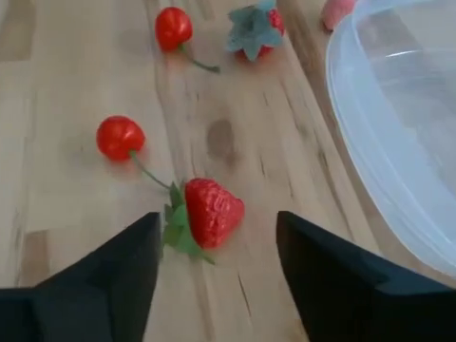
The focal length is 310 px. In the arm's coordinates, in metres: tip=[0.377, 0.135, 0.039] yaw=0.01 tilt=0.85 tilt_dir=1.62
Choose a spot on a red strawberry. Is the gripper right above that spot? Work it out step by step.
Red strawberry: pixel (210, 211)
Where the gripper would land: (217, 249)
Error right in the image ≈ -0.003 m
Error up in the image ≈ 0.013 m
Image right, in the arm's axes = (cos(yaw), sin(yaw)) = (cos(0.01), sin(0.01)) = (1.000, 0.010)
Image up, in the arm's axes = (-sin(yaw), cos(yaw)) = (-0.010, 1.000)
Move = error right × image right + error up × image up = -0.003 × (1.000, 0.010) + 0.013 × (-0.010, 1.000) = (-0.003, 0.013) m
New position = tip + move = (0.377, 0.135) + (-0.003, 0.013) = (0.374, 0.148) m
Distance to move = √((-0.003)² + 0.013²) = 0.013 m
Lined up (within 0.02 m)? 0.013 < 0.02, so yes
